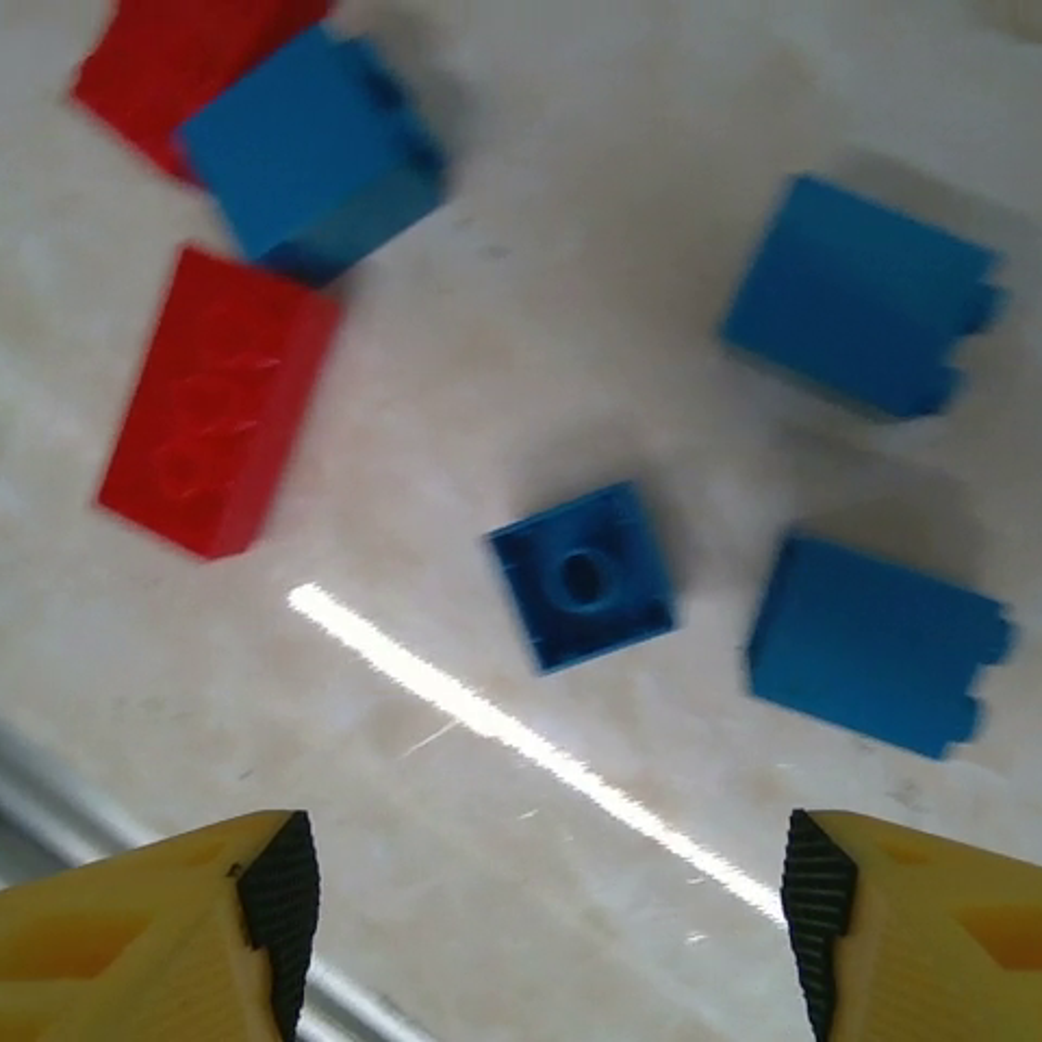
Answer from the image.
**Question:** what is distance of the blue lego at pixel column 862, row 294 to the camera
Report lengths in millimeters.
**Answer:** 150 mm

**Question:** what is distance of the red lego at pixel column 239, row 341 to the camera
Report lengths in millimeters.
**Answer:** 183 mm

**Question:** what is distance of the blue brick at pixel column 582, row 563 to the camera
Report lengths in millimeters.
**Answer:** 176 mm

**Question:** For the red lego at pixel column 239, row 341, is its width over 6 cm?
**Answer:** no

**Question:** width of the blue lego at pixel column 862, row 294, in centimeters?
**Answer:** 3.8 cm

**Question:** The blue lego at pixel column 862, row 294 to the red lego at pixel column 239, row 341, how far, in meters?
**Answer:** 0.126 m

